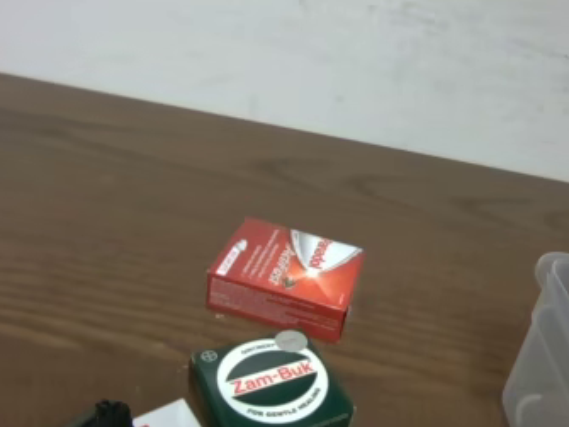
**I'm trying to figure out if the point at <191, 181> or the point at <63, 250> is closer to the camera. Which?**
point at <63, 250>

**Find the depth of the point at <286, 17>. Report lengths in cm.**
56.3

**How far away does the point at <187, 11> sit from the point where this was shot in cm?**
57.4

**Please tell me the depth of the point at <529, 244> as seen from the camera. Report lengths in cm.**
47.7

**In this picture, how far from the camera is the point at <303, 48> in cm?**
57.6

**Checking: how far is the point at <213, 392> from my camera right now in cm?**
27.6

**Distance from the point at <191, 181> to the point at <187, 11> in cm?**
19.1

